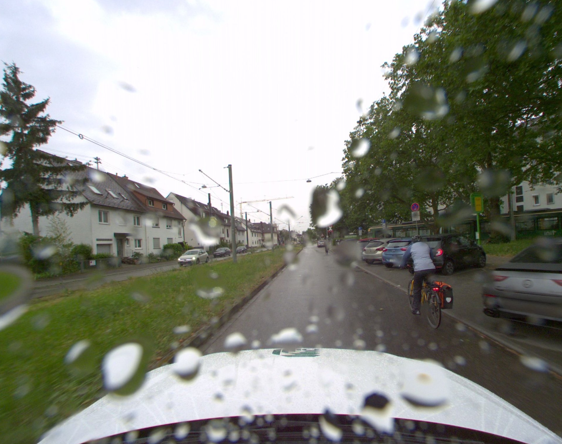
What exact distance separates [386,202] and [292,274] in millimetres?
26828

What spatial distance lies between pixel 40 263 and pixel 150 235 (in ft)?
58.3

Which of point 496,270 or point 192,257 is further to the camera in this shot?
point 192,257

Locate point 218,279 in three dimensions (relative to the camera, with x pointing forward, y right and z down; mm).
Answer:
(10043, -2193, 2021)

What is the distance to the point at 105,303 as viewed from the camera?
6.49 metres

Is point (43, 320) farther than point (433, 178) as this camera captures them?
No

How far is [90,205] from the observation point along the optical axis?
29.0 m

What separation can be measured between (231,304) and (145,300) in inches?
85.3

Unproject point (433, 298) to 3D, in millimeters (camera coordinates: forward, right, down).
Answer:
(4563, 2525, 1246)

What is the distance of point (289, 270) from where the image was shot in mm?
15828

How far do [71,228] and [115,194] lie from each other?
7.29 metres

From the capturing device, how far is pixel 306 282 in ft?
35.7

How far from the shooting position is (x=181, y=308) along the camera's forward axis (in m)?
5.78

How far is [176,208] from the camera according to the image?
188 ft

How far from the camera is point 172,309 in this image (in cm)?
583

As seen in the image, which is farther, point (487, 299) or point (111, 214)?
point (111, 214)

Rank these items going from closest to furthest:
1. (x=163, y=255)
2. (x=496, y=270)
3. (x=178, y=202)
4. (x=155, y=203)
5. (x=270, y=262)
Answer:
(x=496, y=270), (x=270, y=262), (x=163, y=255), (x=155, y=203), (x=178, y=202)

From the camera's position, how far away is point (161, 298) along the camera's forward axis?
693 cm

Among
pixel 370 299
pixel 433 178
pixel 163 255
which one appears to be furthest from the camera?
pixel 163 255

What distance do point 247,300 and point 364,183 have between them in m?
25.0

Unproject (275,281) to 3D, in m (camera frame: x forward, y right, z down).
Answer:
(11.35, -0.20, 2.37)

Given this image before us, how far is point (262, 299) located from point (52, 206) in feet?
70.2

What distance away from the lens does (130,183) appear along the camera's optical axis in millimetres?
43158
